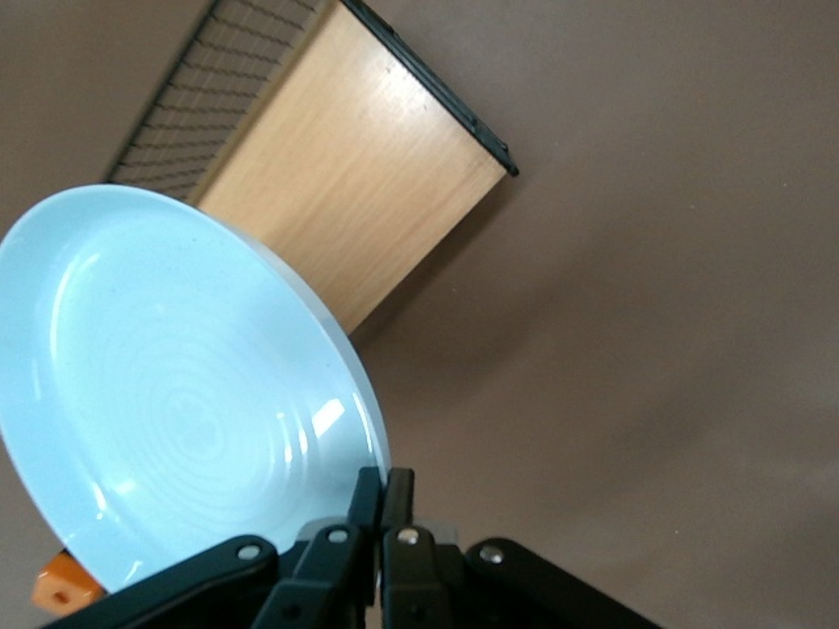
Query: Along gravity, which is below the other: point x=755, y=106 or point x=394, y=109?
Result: point x=755, y=106
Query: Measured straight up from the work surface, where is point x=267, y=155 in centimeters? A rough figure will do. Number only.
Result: 16
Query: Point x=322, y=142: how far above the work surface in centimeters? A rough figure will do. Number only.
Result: 16
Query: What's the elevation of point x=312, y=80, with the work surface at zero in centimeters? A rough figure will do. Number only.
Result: 16
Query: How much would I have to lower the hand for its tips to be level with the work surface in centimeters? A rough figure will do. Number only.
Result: 37
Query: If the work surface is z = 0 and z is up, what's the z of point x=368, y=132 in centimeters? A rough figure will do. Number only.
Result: 16
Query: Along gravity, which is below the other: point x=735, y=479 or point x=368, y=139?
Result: point x=735, y=479
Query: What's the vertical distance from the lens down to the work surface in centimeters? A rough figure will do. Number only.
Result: 50
